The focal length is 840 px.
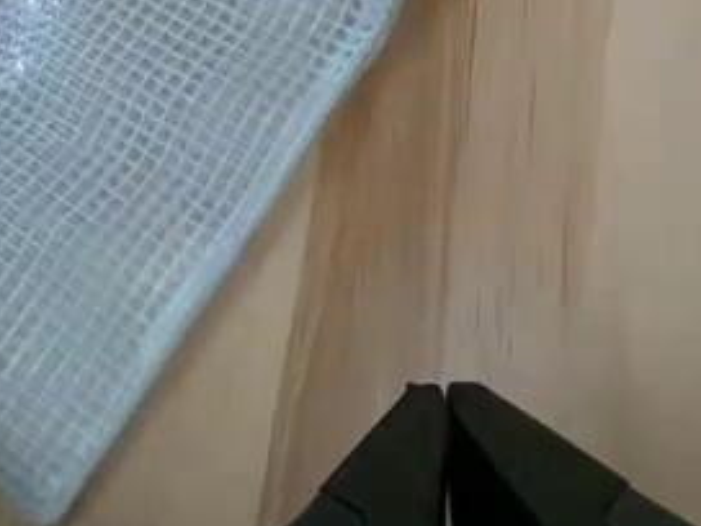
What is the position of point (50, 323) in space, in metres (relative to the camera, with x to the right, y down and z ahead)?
(-0.049, 0.010, 0.136)

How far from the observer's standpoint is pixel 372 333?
0.128 meters

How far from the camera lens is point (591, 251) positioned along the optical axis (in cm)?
12.3

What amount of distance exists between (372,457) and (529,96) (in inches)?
2.91

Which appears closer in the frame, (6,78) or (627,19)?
(627,19)

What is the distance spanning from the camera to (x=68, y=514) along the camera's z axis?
0.425 ft

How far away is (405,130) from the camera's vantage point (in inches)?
5.33

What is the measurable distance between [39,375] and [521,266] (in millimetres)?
78

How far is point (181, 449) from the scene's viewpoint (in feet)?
0.422

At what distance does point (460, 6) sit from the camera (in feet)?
0.454

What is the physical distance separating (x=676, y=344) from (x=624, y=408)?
0.012 m

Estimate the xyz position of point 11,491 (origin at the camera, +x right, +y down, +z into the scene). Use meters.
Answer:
(-0.053, 0.036, 0.132)

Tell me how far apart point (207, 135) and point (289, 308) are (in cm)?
3.3

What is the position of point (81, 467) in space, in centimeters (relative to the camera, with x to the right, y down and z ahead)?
(-4.2, 3.2, 13.0)

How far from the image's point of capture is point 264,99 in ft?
0.462

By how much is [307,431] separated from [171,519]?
0.081 feet

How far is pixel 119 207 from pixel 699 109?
0.093 m

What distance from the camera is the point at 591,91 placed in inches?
5.09

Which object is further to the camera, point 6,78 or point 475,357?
point 6,78

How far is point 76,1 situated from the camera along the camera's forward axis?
0.155 m

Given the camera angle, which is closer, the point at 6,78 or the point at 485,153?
the point at 485,153
